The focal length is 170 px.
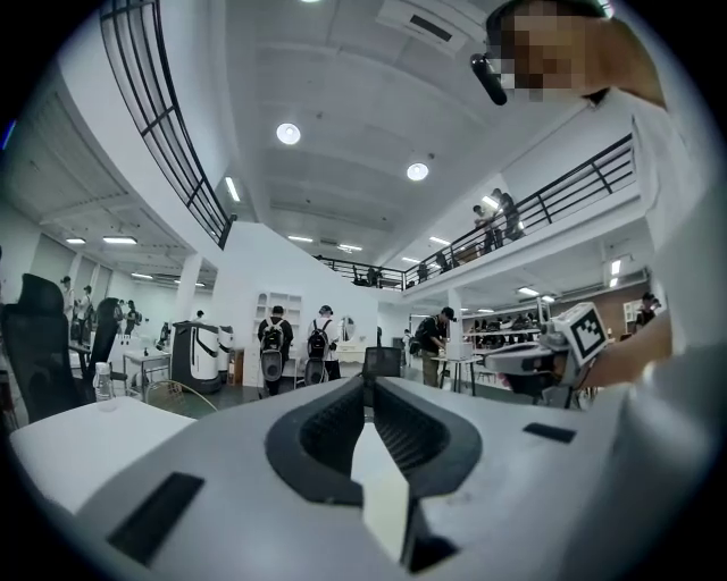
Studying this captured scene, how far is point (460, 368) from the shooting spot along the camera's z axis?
2.42m

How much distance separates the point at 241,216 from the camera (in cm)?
570.7

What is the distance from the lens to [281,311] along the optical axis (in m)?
2.81

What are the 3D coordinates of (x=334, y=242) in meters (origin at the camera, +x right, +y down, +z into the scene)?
(-1.515, -2.396, 8.206)

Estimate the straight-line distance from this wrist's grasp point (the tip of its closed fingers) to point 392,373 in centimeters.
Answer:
211.0

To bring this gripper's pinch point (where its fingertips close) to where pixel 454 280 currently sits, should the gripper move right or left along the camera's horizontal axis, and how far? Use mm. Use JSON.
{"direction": "right", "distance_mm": 2343}

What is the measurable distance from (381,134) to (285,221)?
524.6 centimetres

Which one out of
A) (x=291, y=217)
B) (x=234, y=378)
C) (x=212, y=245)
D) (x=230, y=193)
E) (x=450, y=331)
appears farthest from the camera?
(x=291, y=217)

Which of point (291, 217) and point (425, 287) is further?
point (291, 217)

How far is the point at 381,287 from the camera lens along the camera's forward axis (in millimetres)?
6432

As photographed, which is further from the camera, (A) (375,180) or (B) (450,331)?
(A) (375,180)

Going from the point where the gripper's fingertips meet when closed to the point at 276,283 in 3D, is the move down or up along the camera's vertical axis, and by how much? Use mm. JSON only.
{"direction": "up", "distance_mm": 218}

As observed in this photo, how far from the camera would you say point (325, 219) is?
6.75 m

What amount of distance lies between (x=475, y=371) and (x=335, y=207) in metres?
6.96

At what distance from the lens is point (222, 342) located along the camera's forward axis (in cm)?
250.8

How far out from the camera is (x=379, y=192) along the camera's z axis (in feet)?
17.51

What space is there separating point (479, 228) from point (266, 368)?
5.05 metres

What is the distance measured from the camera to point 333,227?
7.23 meters

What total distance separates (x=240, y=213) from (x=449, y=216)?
8117 mm

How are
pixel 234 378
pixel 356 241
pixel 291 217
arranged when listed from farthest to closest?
pixel 356 241
pixel 291 217
pixel 234 378

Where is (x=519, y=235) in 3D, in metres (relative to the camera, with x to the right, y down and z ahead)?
(3.203, -1.147, 2.740)

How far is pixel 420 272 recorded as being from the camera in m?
6.21

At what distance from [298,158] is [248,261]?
3384 mm

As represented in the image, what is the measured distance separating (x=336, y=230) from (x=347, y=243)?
102.4 centimetres

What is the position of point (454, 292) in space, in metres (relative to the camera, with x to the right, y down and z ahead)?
(2.342, 0.044, 4.162)

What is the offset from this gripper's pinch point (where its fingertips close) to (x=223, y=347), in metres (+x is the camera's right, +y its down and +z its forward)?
(-2.608, 1.000, 2.407)

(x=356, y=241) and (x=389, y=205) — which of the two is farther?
(x=356, y=241)
